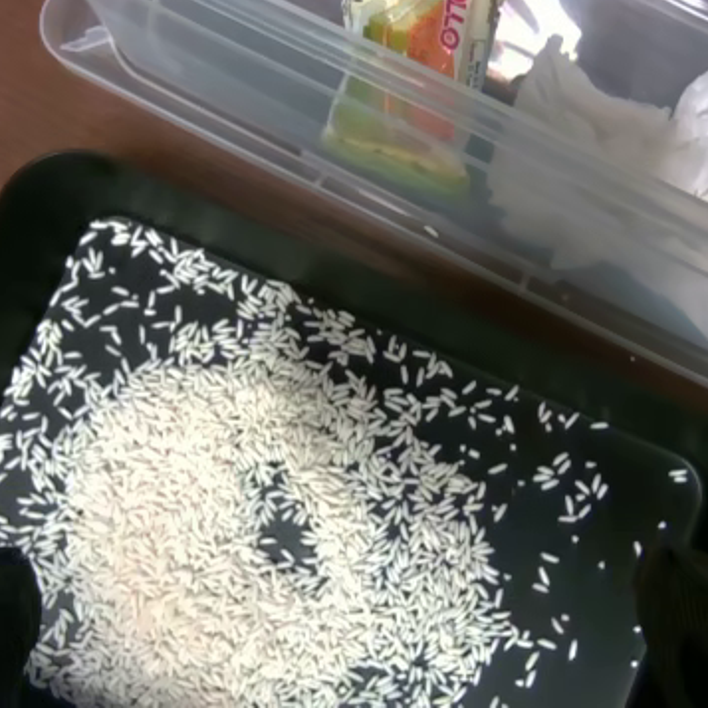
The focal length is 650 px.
Input: Which way is the black tray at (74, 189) from the gripper, left or right?
Output: left
Input: What's the forward offset of the black tray from the fingertips along the tool axis? I need it in centimetres. Leave out the unit.
Output: 15.0
